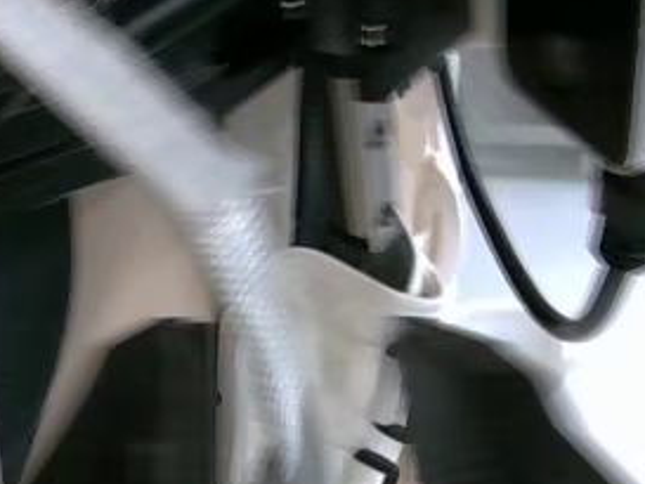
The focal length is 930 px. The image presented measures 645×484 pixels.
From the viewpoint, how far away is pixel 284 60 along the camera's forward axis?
157 millimetres

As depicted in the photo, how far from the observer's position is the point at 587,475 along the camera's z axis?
0.07m

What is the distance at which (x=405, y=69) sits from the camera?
15.9 centimetres

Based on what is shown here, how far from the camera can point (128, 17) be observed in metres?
0.13

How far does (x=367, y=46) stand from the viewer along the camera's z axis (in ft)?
0.50

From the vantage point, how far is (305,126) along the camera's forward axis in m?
0.19

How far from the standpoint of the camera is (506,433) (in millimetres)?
78
